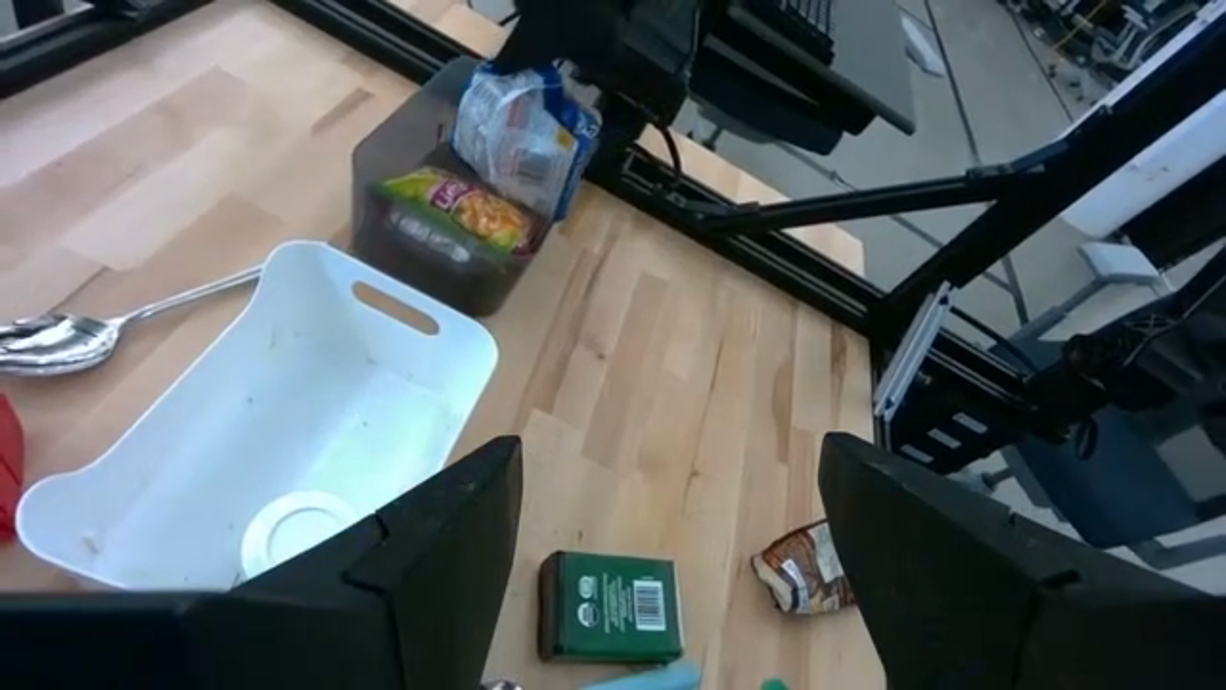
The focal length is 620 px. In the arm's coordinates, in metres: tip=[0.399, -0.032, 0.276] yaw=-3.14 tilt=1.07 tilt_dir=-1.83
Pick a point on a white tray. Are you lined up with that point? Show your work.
White tray: pixel (309, 411)
Where the gripper would land if lowered vertically: below the picture
Offset right in the picture ≈ -0.087 m
Offset up in the picture ≈ 0.151 m
Picture right, in the arm's axes = (cos(yaw), sin(yaw)) = (cos(-3.14), sin(-3.14)) = (-1.000, -0.002)
Picture up, in the arm's axes = (-sin(yaw), cos(yaw)) = (0.002, -1.000)
Move = offset right × picture right + offset up × picture up = -0.087 × (-1.000, -0.002) + 0.151 × (0.002, -1.000) = (0.087, -0.151) m
Goal = tip + move = (0.399, -0.032) + (0.087, -0.151) = (0.486, -0.183) m
Distance to move = √(0.087² + (-0.151)²) = 0.174 m
Lined up (within 0.02 m)? 0.174 ≥ 0.02, so no
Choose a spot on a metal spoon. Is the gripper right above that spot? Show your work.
Metal spoon: pixel (96, 332)
Where the gripper would land if lowered vertically: below the picture
Offset right in the picture ≈ -0.204 m
Offset up in the picture ≈ 0.166 m
Picture right, in the arm's axes = (cos(yaw), sin(yaw)) = (cos(-3.14), sin(-3.14)) = (-1.000, -0.002)
Picture up, in the arm's axes = (-sin(yaw), cos(yaw)) = (0.002, -1.000)
Move = offset right × picture right + offset up × picture up = -0.204 × (-1.000, -0.002) + 0.166 × (0.002, -1.000) = (0.204, -0.166) m
Goal = tip + move = (0.399, -0.032) + (0.204, -0.166) = (0.603, -0.198) m
Distance to move = √(0.204² + (-0.166)²) = 0.263 m
Lined up (within 0.02 m)? 0.263 ≥ 0.02, so no
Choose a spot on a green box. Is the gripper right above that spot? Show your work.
Green box: pixel (610, 604)
Where the gripper would land if lowered vertically: below the picture
Offset right in the picture ≈ 0.106 m
Offset up in the picture ≈ 0.056 m
Picture right, in the arm's axes = (cos(yaw), sin(yaw)) = (cos(-3.14), sin(-3.14)) = (-1.000, -0.002)
Picture up, in the arm's axes = (-sin(yaw), cos(yaw)) = (0.002, -1.000)
Move = offset right × picture right + offset up × picture up = 0.106 × (-1.000, -0.002) + 0.056 × (0.002, -1.000) = (-0.106, -0.056) m
Goal = tip + move = (0.399, -0.032) + (-0.106, -0.056) = (0.293, -0.088) m
Distance to move = √((-0.106)² + (-0.056)²) = 0.120 m
Lined up (within 0.02 m)? 0.120 ≥ 0.02, so no
